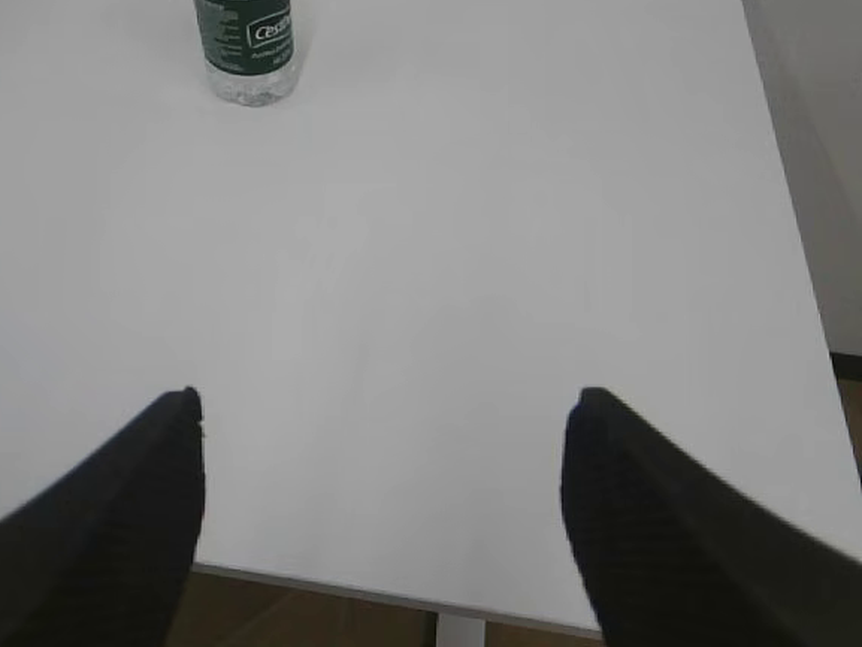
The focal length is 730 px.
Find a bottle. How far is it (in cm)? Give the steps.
Pixel: (244, 23)
Edge pixels: (196, 21), (292, 8)
Apparent span = √((292 − 196)² + (21 − 8)²) = 97 px
Physical span ≈ 5.9 cm
Depth = focal length × physical span / apparent span = 730 × 5.9 / 97 = 44.4 cm
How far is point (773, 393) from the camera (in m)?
0.376
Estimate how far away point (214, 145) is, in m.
0.467
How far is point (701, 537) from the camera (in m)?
0.076
